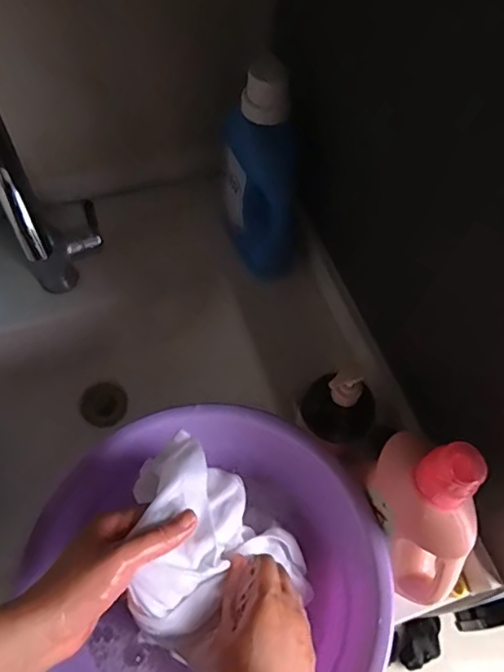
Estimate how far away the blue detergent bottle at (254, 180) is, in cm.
69.0
